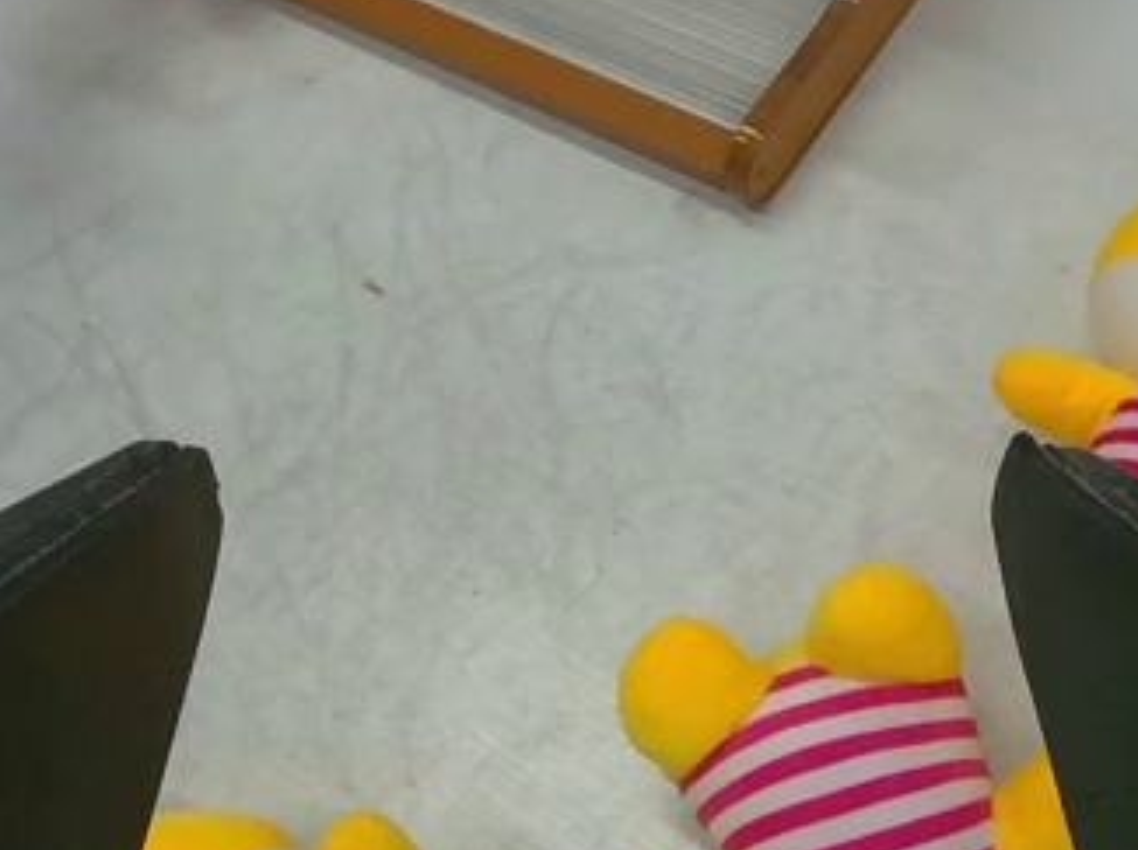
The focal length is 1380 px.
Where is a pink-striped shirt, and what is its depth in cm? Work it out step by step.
Location: (849, 799)
Opposite edges: (720, 845), (977, 735)
Apparent size = √((977 − 720)² + (845 − 735)²) = 280 px
Real size ≈ 7.4 cm
Depth = focal length × real size / apparent size = 1380 × 7.4 / 280 = 36.5 cm
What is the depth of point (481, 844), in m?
0.42
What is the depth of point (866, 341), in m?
0.49
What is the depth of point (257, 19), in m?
0.65
